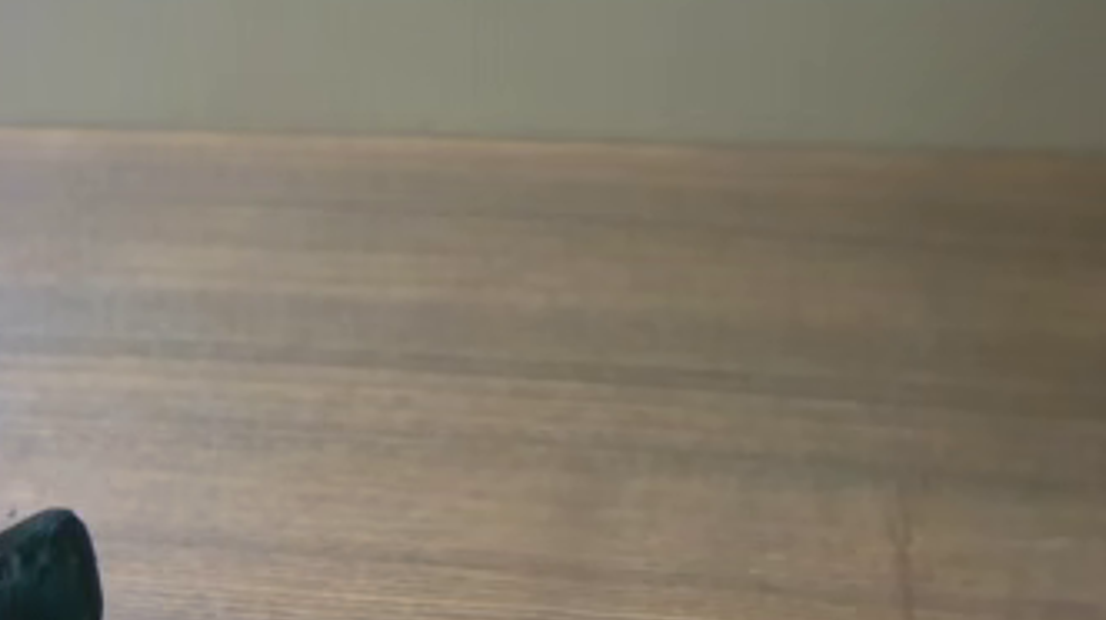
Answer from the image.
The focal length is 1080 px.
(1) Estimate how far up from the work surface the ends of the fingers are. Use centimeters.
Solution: I'd estimate 19cm.
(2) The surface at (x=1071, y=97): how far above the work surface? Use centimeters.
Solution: It's 3cm up.
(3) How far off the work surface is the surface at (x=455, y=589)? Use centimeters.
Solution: It's 0cm up.
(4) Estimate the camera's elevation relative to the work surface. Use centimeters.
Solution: It's 26cm up.
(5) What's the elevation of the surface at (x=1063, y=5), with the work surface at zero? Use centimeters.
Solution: Its height is 8cm.
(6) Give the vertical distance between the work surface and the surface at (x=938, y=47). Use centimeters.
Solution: It's 6cm up.
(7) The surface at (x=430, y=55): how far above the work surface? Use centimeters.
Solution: It's 5cm up.
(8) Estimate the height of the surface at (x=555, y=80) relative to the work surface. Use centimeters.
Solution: Its height is 3cm.
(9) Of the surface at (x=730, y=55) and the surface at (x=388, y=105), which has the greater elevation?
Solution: It's the surface at (x=730, y=55).
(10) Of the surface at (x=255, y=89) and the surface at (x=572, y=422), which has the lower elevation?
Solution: The surface at (x=572, y=422) is lower.
